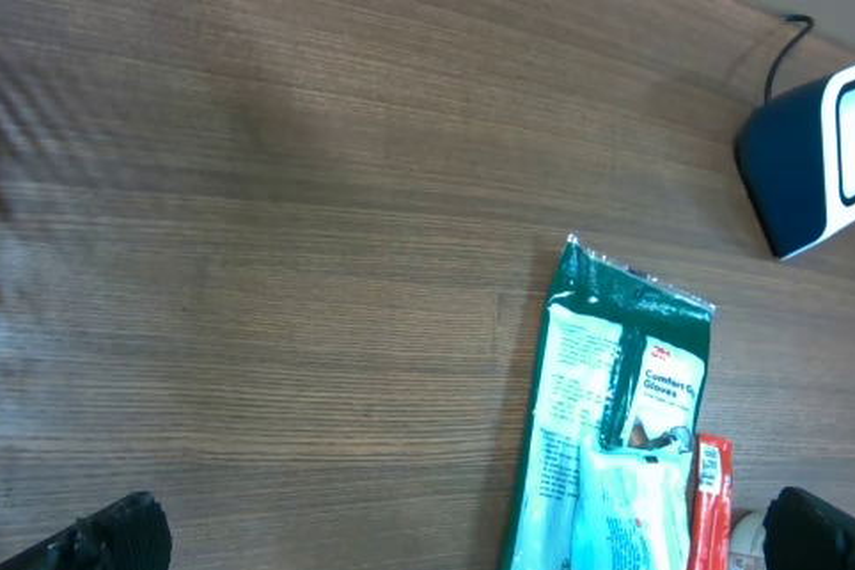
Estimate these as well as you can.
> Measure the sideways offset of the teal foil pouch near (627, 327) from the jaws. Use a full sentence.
Laterally, the teal foil pouch near (627, 327) lies away from the gripper tips by 0.102 meters to the right.
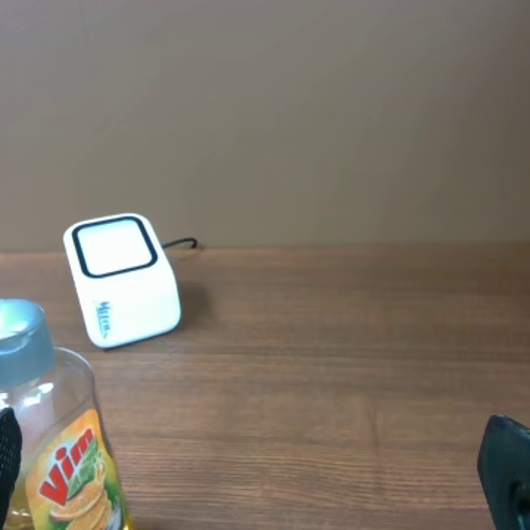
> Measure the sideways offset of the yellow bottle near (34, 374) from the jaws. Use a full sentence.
Laterally, the yellow bottle near (34, 374) lies away from the gripper tips by 0.086 meters to the left.
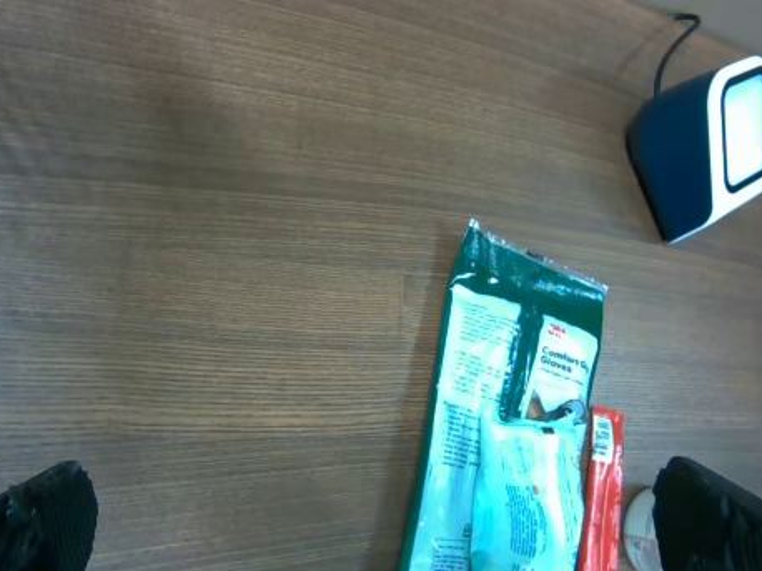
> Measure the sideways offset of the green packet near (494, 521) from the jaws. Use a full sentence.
Laterally, the green packet near (494, 521) lies away from the gripper tips by 0.069 meters to the right.
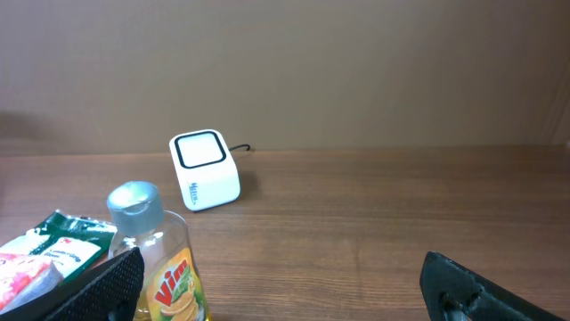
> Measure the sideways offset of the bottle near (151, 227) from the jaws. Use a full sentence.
Laterally, the bottle near (151, 227) lies away from the gripper tips by 0.086 meters to the left.
